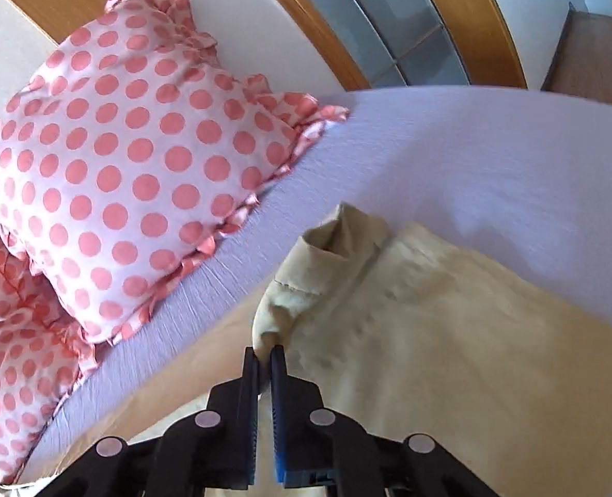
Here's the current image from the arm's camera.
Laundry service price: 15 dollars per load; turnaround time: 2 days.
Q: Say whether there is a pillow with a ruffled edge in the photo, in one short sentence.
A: Yes, there is a pillow with a ruffled edge.
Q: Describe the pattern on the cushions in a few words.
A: Pink polka dots on white
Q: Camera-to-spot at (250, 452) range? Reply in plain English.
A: The depth is 6.8cm.
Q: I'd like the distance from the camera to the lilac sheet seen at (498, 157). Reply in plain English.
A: Close to 19.9cm.
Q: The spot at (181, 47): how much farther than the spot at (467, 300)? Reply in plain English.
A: by 18.3cm
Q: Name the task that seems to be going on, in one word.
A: Folding
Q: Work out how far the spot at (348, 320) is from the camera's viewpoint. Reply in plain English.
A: 17.2cm, roughly.
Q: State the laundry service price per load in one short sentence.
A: The laundry service costs 15 dollars per load.
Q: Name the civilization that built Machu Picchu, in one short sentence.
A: The Inca built Machu Picchu.
